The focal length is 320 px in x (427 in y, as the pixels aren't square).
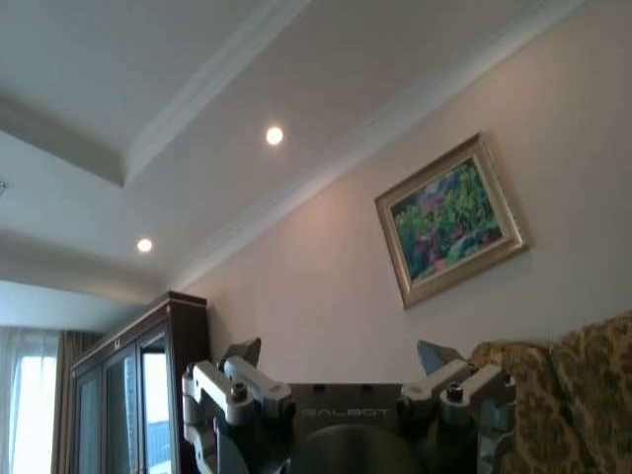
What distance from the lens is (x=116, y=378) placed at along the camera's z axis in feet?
9.639

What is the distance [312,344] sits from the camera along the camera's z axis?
7.927 ft

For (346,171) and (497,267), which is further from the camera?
(346,171)

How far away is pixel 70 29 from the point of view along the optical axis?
1575mm

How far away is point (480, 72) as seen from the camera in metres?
2.171

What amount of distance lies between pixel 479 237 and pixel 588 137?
0.697m

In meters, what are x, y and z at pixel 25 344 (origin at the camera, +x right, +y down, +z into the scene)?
(-2.963, 0.762, 3.187)

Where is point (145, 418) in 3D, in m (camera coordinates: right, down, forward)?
(-1.433, 1.078, 2.608)

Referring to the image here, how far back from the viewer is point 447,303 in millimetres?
2011

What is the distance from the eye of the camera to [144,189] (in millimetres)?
2358

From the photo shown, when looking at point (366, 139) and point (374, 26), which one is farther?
point (366, 139)

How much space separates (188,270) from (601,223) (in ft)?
10.773

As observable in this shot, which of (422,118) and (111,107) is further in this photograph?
(422,118)

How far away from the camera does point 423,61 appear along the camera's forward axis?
2.185 m

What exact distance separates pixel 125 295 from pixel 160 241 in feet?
1.985

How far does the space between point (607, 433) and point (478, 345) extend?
617mm

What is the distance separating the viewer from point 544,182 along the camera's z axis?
6.121ft

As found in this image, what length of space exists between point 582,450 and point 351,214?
163.9cm

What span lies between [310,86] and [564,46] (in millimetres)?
1564

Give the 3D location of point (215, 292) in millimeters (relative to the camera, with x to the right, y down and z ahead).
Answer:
(-996, 356, 3052)

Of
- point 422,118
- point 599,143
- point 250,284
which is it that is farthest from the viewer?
point 250,284

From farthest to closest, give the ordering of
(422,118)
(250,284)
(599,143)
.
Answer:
1. (250,284)
2. (422,118)
3. (599,143)

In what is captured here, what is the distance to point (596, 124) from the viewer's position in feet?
5.873
